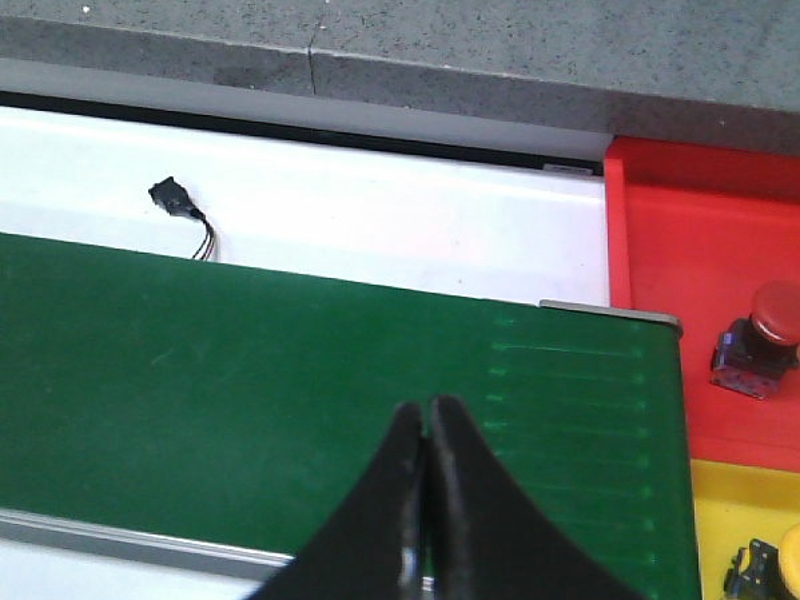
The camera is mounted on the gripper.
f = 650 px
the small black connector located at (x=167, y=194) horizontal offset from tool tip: 0.189 m left
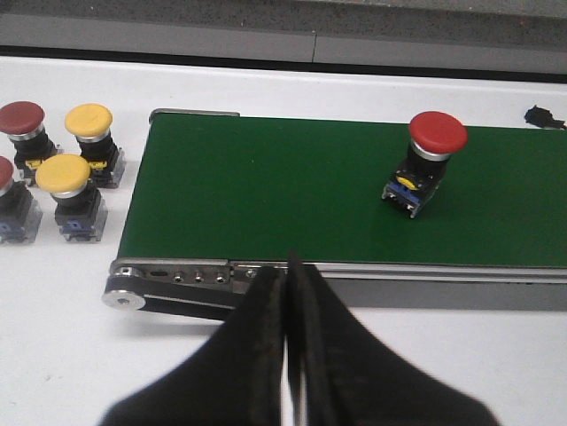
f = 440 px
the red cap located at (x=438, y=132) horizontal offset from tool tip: 0.109 m right
